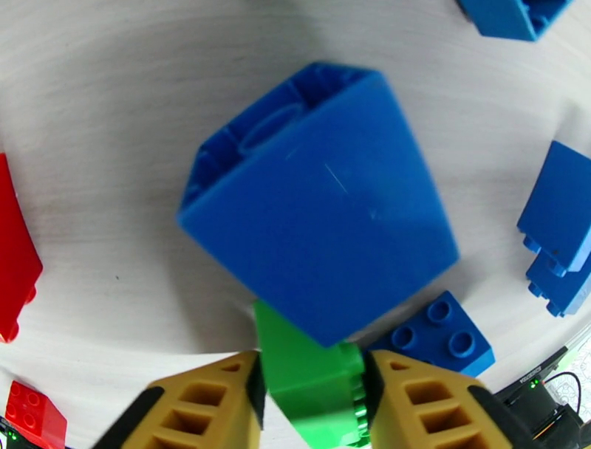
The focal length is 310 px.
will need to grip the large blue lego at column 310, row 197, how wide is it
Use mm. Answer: 30
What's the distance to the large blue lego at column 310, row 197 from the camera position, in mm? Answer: 39
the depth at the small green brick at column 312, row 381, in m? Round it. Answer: 0.06
